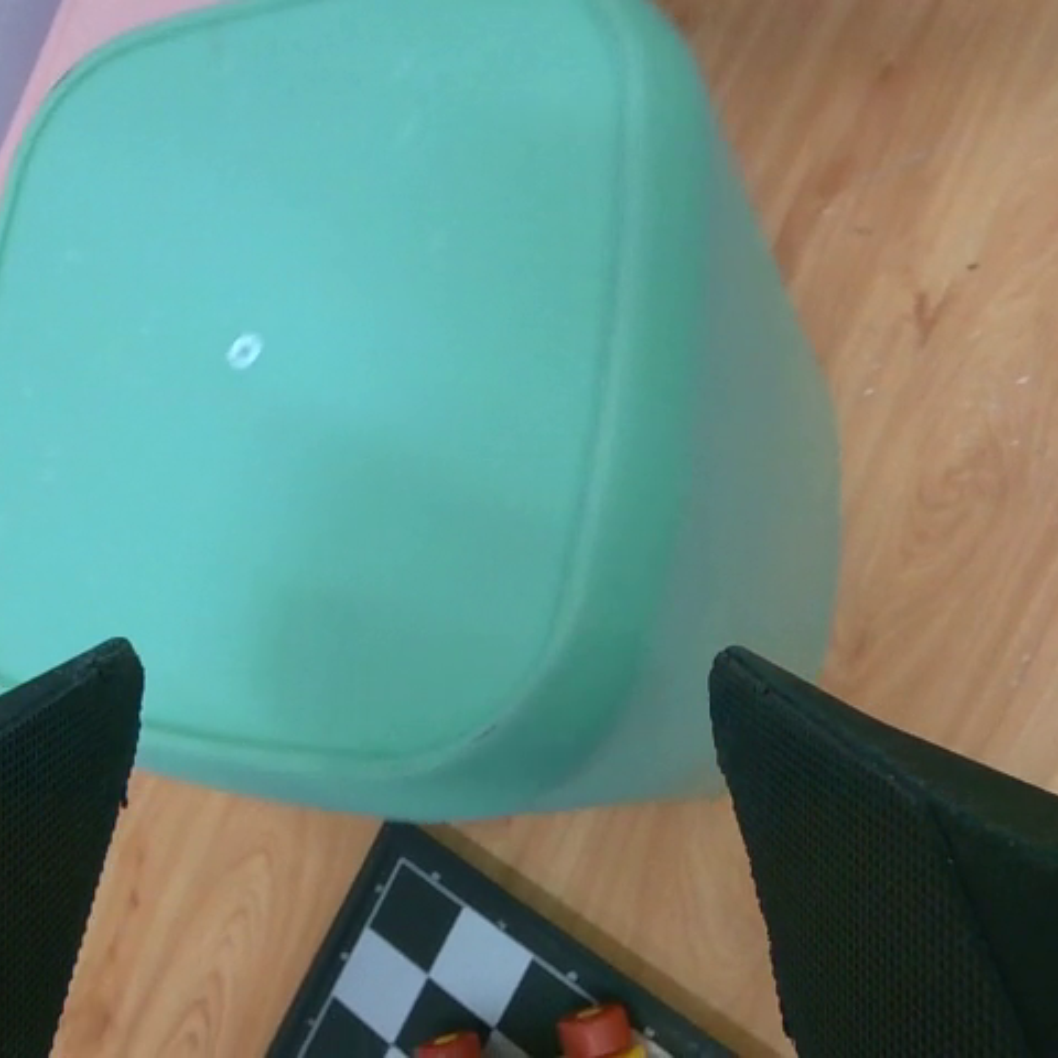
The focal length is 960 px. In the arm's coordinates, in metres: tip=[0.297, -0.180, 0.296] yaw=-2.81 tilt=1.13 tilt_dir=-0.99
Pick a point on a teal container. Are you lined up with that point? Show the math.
Teal container: pixel (393, 446)
Spot straight below the gripper: (480, 666)
Error right in the image: about -0.018 m
Error up in the image: about 0.042 m
Image right, in the arm's axes = (cos(yaw), sin(yaw)) = (cos(-2.81), sin(-2.81)) = (-0.946, -0.326)
Image up, in the arm's axes = (-sin(yaw), cos(yaw)) = (0.326, -0.946)
Move = error right * image right + error up * image up = -0.018 * (-0.946, -0.326) + 0.042 * (0.326, -0.946) = (0.031, -0.034) m
New position = tip + move = (0.297, -0.180) + (0.031, -0.034) = (0.328, -0.214) m
Distance to move = sqrt(0.031^2 + (-0.034)^2) = 0.046 m
Lined up (within 0.02 m)? 0.046 >= 0.02, so no
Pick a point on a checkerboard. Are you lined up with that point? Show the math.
Checkerboard: pixel (446, 959)
Spot straight below the gripper: (480, 666)
Error right in the image: about -0.122 m
Error up in the image: about -0.108 m
Image right, in the arm's axes = (cos(yaw), sin(yaw)) = (cos(-2.81), sin(-2.81)) = (-0.946, -0.326)
Image up, in the arm's axes = (-sin(yaw), cos(yaw)) = (0.326, -0.946)
Move = error right * image right + error up * image up = -0.122 * (-0.946, -0.326) + (-0.108) * (0.326, -0.946) = (0.080, 0.142) m
New position = tip + move = (0.297, -0.180) + (0.080, 0.142) = (0.377, -0.038) m
Distance to move = sqrt(0.080^2 + 0.142^2) = 0.163 m
Lined up (within 0.02 m)? 0.163 >= 0.02, so no
